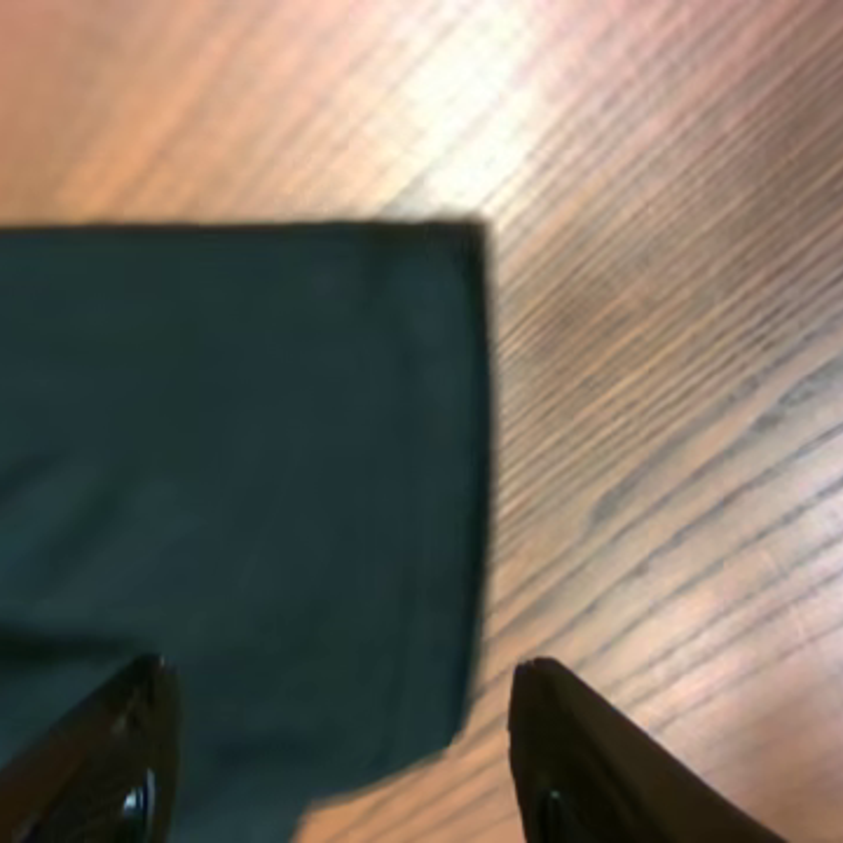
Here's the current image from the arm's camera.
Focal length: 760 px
the dark fabric located at <8, 457> depth from viewpoint: 267 mm.
